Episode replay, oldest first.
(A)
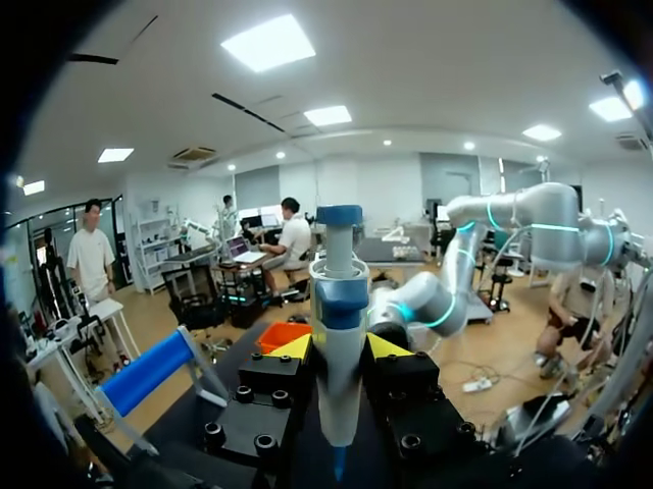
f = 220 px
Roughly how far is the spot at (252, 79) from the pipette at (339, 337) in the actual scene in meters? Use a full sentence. The direct distance between the spot at (252, 79) and the pipette at (339, 337) works out to 2.44 meters.
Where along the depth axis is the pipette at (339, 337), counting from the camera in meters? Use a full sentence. Relative to the camera, the pipette at (339, 337) sits at a depth of 0.08 meters.
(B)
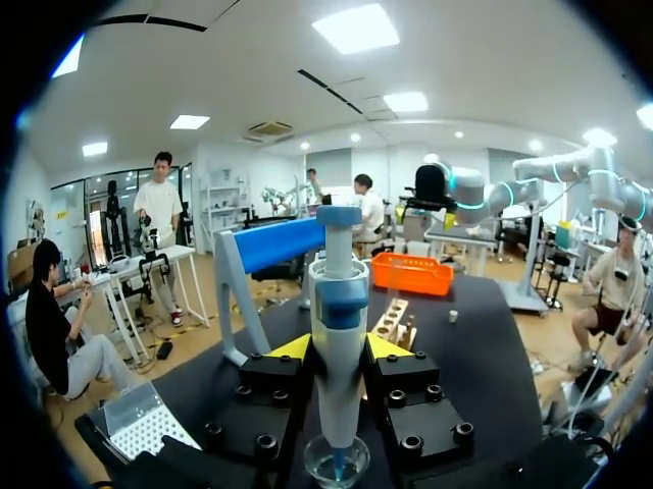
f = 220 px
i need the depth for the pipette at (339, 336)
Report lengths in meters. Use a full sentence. The z-distance from the camera to the pipette at (339, 336) is 0.09 meters.
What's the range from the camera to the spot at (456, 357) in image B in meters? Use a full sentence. In camera coordinates, the spot at (456, 357) in image B has a depth of 0.38 meters.
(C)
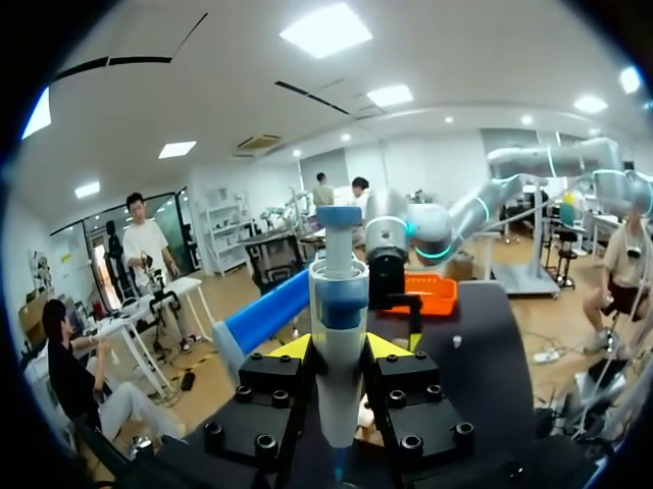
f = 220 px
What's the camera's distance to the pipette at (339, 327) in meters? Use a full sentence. From where the picture was taken, the pipette at (339, 327) is about 0.09 meters away.
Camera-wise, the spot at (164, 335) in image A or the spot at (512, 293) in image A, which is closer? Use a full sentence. Depth-wise, of the spot at (164, 335) in image A and the spot at (512, 293) in image A, the nearer is the spot at (164, 335) in image A.
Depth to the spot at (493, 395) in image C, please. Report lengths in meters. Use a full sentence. The camera is separated from the spot at (493, 395) in image C by 0.30 meters.
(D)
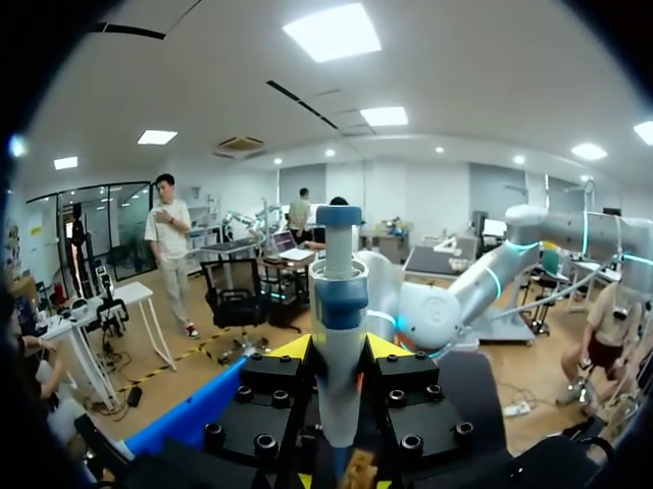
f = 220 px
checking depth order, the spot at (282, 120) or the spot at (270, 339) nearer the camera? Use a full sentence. Comparing the spot at (282, 120) and the spot at (270, 339), the smaller distance from the camera belongs to the spot at (270, 339).
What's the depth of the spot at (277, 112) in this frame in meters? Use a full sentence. Seen from the camera, the spot at (277, 112) lies at a depth of 2.45 meters.
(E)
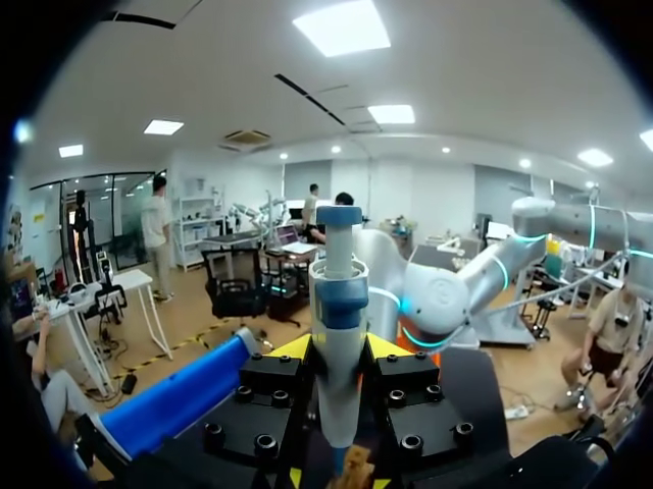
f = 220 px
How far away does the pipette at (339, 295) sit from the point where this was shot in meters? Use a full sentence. Seen from the camera, the pipette at (339, 295) lies at a depth of 0.08 meters.
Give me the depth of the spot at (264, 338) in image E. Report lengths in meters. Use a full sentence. In camera coordinates, the spot at (264, 338) in image E has a depth of 1.87 meters.
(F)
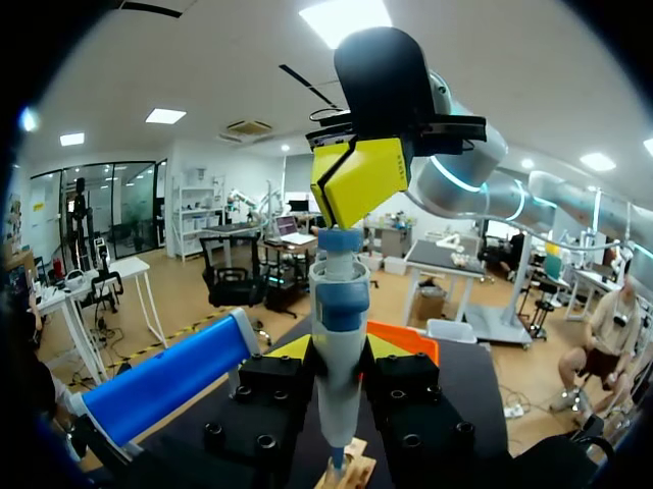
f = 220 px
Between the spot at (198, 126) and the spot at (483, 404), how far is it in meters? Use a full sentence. The 3D distance between the spot at (483, 404) and the spot at (198, 126) comes to 4.79 meters.
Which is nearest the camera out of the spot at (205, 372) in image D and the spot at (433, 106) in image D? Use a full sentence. Between the spot at (205, 372) in image D and the spot at (433, 106) in image D, the one closer to the camera is the spot at (205, 372) in image D.
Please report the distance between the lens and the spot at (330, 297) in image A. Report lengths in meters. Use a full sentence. The spot at (330, 297) in image A sits 0.08 meters from the camera.
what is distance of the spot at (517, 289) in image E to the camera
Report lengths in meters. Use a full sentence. The z-distance from the camera to the spot at (517, 289) in image E is 1.78 meters.
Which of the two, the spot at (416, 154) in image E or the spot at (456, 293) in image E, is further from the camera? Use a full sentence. Of the spot at (416, 154) in image E and the spot at (456, 293) in image E, the more distant from the viewpoint is the spot at (416, 154) in image E.
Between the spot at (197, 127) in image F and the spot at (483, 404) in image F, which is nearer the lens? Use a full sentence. When the spot at (483, 404) in image F and the spot at (197, 127) in image F are compared by distance to the camera, the closer is the spot at (483, 404) in image F.
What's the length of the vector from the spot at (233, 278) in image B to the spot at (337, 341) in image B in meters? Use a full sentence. Between the spot at (233, 278) in image B and the spot at (337, 341) in image B, the distance is 0.25 meters.
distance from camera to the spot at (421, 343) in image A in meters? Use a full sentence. The spot at (421, 343) in image A sits 1.68 meters from the camera.
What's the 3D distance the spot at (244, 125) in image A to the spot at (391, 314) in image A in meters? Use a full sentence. The straight-line distance between the spot at (244, 125) in image A and the spot at (391, 314) in image A is 3.42 meters.
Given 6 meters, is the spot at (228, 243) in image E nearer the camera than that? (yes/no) yes
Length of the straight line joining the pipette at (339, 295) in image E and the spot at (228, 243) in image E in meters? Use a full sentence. The pipette at (339, 295) in image E and the spot at (228, 243) in image E are 3.01 meters apart.
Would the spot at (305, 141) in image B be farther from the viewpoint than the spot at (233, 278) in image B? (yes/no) yes
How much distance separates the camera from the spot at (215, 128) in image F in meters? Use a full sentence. The camera sees the spot at (215, 128) in image F at a depth of 3.20 meters.
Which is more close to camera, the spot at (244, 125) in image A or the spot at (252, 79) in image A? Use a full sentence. Depth-wise, of the spot at (244, 125) in image A and the spot at (252, 79) in image A, the nearer is the spot at (252, 79) in image A.
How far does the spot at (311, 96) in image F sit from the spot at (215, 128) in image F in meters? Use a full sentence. Measured in 3D, the distance from the spot at (215, 128) in image F to the spot at (311, 96) in image F is 2.21 meters.
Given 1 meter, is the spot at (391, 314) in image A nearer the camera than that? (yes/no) yes
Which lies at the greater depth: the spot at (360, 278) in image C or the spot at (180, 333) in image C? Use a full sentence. Out of the spot at (360, 278) in image C and the spot at (180, 333) in image C, the one further from the camera is the spot at (180, 333) in image C.
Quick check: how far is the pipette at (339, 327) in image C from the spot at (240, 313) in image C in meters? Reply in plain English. Straight-line distance, the pipette at (339, 327) in image C to the spot at (240, 313) in image C: 0.30 meters.
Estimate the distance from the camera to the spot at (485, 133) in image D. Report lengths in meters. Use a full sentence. Looking through the camera, the spot at (485, 133) in image D is about 2.55 meters away.
